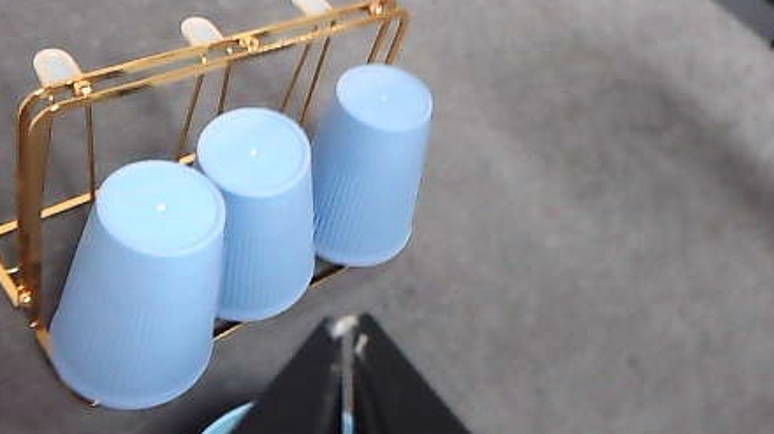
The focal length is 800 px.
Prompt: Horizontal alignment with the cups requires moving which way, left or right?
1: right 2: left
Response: 2: left

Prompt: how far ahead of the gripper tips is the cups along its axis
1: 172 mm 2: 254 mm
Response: 2: 254 mm

